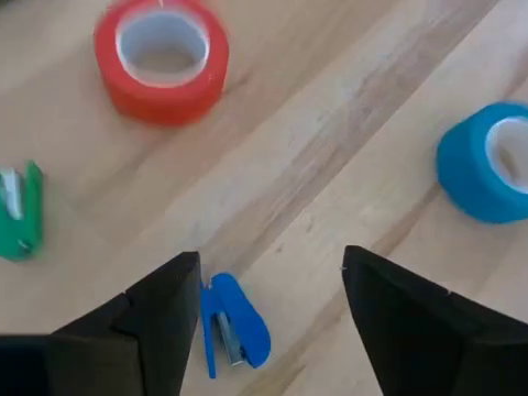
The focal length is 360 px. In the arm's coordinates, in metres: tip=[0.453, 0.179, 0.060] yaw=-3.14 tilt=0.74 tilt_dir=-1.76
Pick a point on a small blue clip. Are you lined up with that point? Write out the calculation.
Small blue clip: at (227, 304)
Spot straight below the gripper: (240, 281)
Offset right in the image ≈ -0.005 m
Offset up in the image ≈ -0.009 m
Image right, in the arm's axes = (cos(yaw), sin(yaw)) = (cos(-3.14), sin(-3.14)) = (-1.000, -0.002)
Image up, in the arm's axes = (-sin(yaw), cos(yaw)) = (0.002, -1.000)
Move = offset right × image right + offset up × image up = -0.005 × (-1.000, -0.002) + (-0.009) × (0.002, -1.000) = (0.005, 0.009) m
New position = tip + move = (0.453, 0.179) + (0.005, 0.009) = (0.458, 0.188) m
Distance to move = √(0.005² + 0.009²) = 0.010 m
Lined up (within 0.02 m)? 0.010 < 0.02, so yes
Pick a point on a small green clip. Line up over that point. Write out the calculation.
Small green clip: at (11, 230)
Spot straight below the gripper: (240, 281)
Offset right in the image ≈ -0.094 m
Offset up in the image ≈ 0.017 m
Image right, in the arm's axes = (cos(yaw), sin(yaw)) = (cos(-3.14), sin(-3.14)) = (-1.000, -0.002)
Image up, in the arm's axes = (-sin(yaw), cos(yaw)) = (0.002, -1.000)
Move = offset right × image right + offset up × image up = -0.094 × (-1.000, -0.002) + 0.017 × (0.002, -1.000) = (0.094, -0.017) m
New position = tip + move = (0.453, 0.179) + (0.094, -0.017) = (0.547, 0.162) m
Distance to move = √(0.094² + (-0.017)²) = 0.096 m
Already lined up (within 0.02 m)? 0.096 ≥ 0.02, so no
